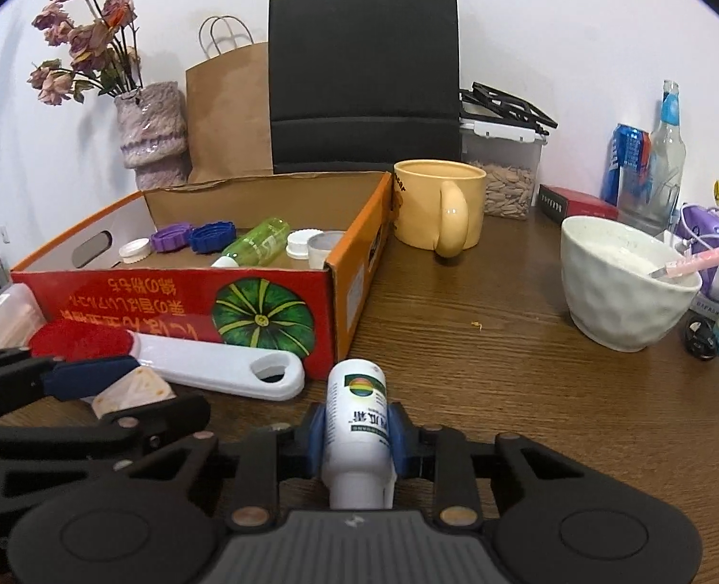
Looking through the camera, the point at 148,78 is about 54.7 cm away.
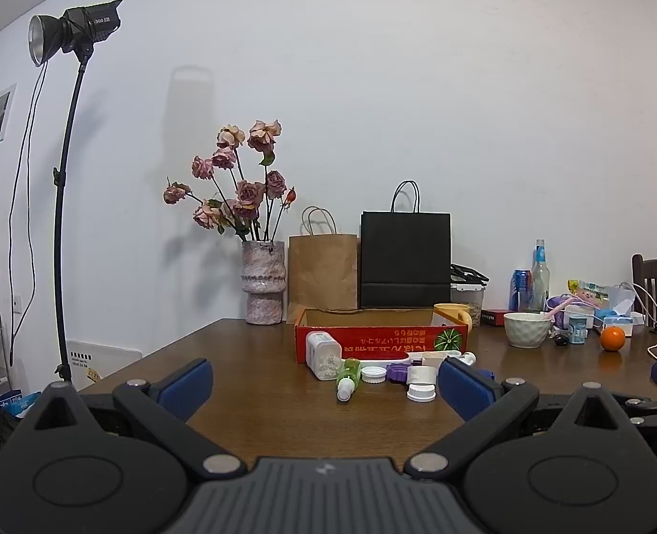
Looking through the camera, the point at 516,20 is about 103.0 cm away.
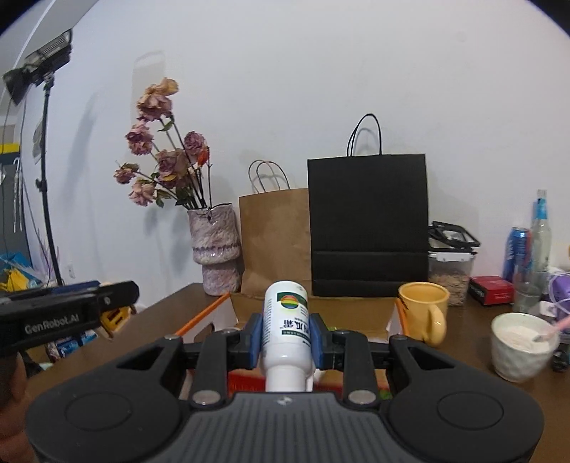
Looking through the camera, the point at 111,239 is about 102.5 cm away.
